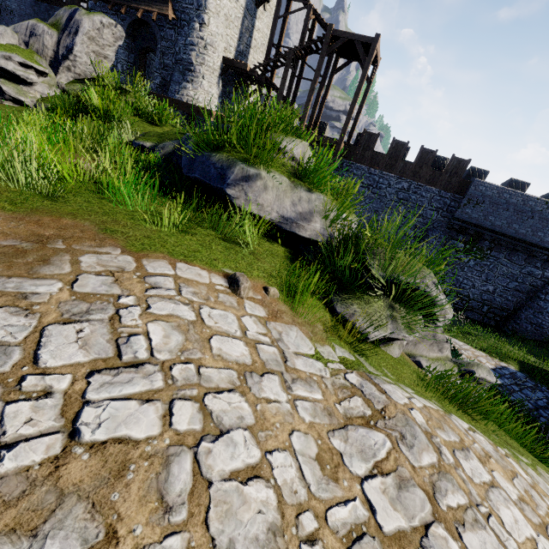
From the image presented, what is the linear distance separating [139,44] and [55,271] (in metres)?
25.6

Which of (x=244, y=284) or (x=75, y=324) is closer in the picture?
(x=75, y=324)

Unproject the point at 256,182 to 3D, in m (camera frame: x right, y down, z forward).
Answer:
(-0.26, -1.37, 4.09)

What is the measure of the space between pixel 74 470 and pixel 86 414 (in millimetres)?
239

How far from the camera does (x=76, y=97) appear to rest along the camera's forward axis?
29.0 ft

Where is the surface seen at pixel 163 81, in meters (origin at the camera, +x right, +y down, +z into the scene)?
(-7.80, -13.58, 19.27)

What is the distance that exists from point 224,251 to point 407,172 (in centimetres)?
1969

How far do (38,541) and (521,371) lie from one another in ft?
49.2

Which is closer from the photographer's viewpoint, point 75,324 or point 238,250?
point 75,324

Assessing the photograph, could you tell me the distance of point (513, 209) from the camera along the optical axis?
1741cm

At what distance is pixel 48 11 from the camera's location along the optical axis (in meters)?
22.3

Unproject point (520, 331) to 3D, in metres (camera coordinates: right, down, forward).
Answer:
(16.61, 3.85, 18.55)

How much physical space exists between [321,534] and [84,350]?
1.54 metres

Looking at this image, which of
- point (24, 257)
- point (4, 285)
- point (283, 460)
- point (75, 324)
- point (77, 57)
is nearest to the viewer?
point (283, 460)

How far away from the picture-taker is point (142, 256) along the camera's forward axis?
261 centimetres

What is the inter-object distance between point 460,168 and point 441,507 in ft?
70.4

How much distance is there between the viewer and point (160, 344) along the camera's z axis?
1.76 metres

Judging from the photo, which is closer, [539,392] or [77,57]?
[77,57]

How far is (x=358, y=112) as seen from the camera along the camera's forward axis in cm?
2120

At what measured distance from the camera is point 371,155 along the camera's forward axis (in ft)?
63.9

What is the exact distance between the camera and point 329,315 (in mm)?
3777

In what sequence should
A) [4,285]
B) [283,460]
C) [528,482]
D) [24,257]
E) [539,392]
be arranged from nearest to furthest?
1. [283,460]
2. [4,285]
3. [24,257]
4. [528,482]
5. [539,392]

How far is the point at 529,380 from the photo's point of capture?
10508 mm
